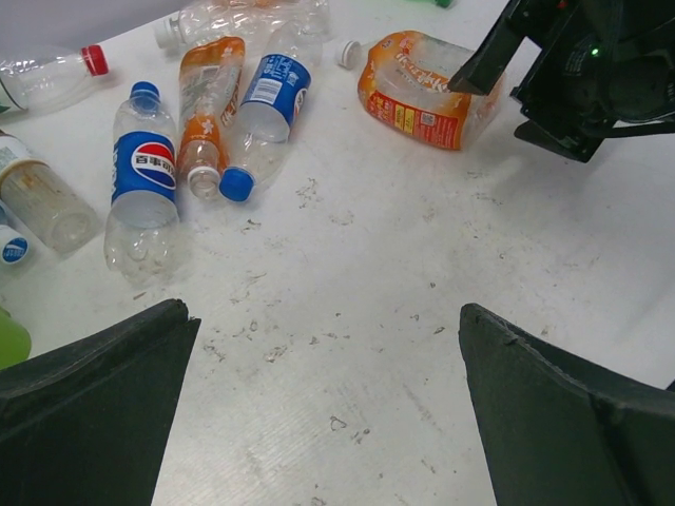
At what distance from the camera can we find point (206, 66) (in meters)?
0.51

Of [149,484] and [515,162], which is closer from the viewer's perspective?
[149,484]

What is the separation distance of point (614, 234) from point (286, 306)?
33.8 centimetres

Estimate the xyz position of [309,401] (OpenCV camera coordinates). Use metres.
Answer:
(-0.023, 0.124, 0.379)

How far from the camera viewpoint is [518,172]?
0.50m

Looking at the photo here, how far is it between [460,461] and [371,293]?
158mm

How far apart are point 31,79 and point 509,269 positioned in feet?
1.78

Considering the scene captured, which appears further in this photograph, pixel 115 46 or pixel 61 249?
pixel 115 46

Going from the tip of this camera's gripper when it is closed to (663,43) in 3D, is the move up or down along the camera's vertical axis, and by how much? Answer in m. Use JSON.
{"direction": "up", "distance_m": 0.136}

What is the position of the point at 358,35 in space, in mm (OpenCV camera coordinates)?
(27, -284, 597)

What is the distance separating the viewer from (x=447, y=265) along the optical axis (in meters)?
0.44

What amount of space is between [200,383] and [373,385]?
14.7 cm

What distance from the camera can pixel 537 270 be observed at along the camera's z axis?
1.442ft

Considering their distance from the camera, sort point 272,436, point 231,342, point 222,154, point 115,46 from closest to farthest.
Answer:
point 272,436, point 231,342, point 222,154, point 115,46

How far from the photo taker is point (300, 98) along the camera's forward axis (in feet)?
1.63

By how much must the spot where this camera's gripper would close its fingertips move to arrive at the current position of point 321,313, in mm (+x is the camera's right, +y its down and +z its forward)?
(-10, 36, 266)

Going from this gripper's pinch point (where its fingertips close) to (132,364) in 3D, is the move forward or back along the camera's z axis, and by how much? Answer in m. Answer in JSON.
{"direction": "back", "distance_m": 0.042}

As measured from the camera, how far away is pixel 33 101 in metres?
0.51

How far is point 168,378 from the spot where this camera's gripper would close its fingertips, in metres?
0.05

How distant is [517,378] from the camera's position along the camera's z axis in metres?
0.10

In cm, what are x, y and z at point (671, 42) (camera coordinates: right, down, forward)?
(18.6, -11.7, 25.3)

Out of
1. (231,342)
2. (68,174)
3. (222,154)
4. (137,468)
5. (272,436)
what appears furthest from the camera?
(68,174)

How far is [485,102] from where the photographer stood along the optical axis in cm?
48.9

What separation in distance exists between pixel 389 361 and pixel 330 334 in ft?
0.19

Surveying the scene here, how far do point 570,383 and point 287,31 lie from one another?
21.93 inches

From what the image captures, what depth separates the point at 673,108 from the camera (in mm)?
268

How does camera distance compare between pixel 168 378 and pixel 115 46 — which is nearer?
pixel 168 378
